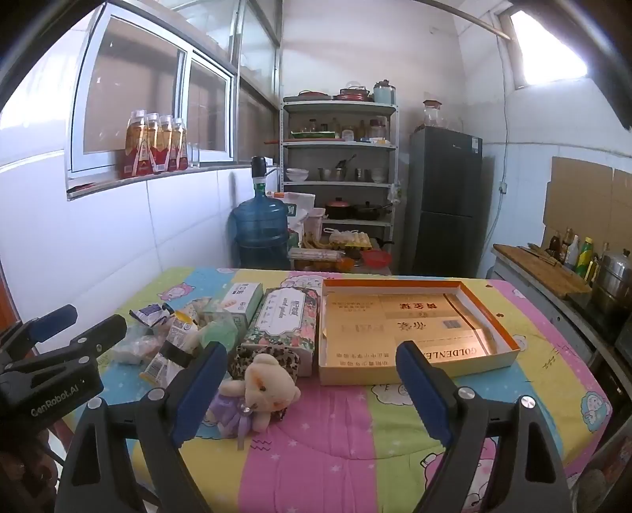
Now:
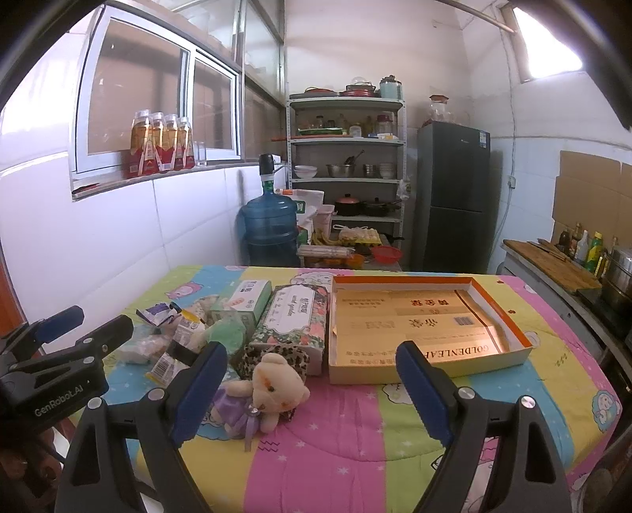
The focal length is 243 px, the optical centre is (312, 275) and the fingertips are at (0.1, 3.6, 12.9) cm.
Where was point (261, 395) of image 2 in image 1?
[253, 395]
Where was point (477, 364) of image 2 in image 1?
[465, 365]
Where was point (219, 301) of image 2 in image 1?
[212, 303]
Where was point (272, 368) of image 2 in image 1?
[264, 368]
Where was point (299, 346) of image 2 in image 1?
[290, 347]
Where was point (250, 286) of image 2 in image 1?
[242, 288]
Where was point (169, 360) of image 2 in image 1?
[163, 360]
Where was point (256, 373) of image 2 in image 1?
[249, 374]
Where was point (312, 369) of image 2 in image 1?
[302, 370]
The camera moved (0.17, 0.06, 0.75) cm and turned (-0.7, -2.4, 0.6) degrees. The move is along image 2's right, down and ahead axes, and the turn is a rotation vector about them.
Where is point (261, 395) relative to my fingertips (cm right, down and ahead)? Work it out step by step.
Match in image 1: (253, 395)
Lens distortion: too large to triangulate
Depth ≈ 19.7 cm
Right of the camera ≈ -4.7 cm
Down from the camera ≈ 10.9 cm
Offset = (right, down, depth) − fingertips = (-4.7, 10.9, 19.7) − (0.1, 3.6, 12.9) = (-4.8, 7.3, 6.8) cm
Would the fingertips close on that exact spot? no
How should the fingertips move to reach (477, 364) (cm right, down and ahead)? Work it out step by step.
Match in image 1: (465, 365)
Lens distortion: too large to triangulate
Depth ≈ 23.9 cm
Right of the camera ≈ 20.7 cm
Down from the camera ≈ 11.2 cm
Offset = (right, down, depth) − fingertips = (20.7, 11.2, 23.9) − (0.1, 3.6, 12.9) = (20.6, 7.6, 11.0) cm
Would the fingertips close on that exact spot? no
